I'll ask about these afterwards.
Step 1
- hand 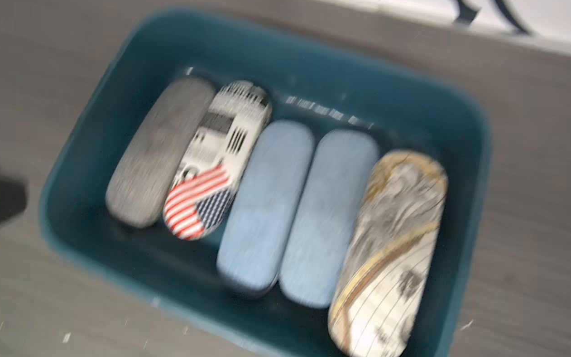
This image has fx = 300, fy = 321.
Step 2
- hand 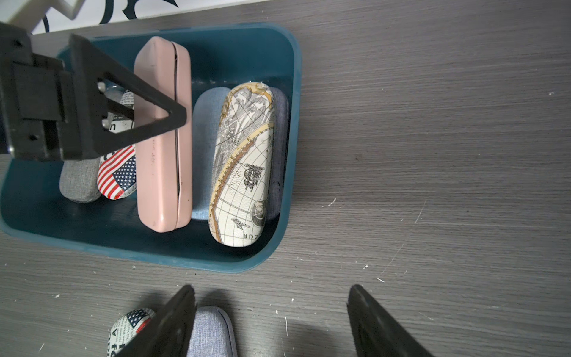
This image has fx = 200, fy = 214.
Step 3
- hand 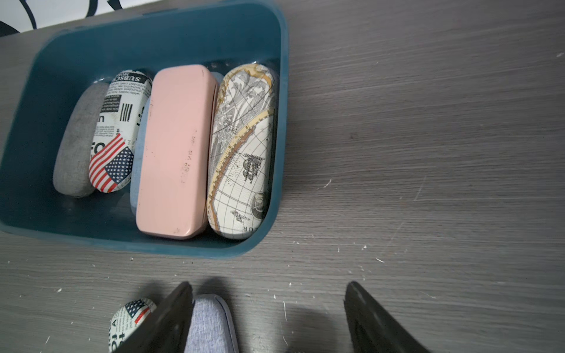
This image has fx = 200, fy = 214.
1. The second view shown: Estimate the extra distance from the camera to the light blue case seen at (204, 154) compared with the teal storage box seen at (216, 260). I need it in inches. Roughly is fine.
2
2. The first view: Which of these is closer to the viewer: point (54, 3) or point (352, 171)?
point (352, 171)
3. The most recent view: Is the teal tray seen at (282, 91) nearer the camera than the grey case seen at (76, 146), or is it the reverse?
teal tray
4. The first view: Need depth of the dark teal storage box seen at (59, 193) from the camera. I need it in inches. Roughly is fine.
11
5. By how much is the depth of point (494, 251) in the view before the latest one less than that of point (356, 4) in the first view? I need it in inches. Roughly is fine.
8
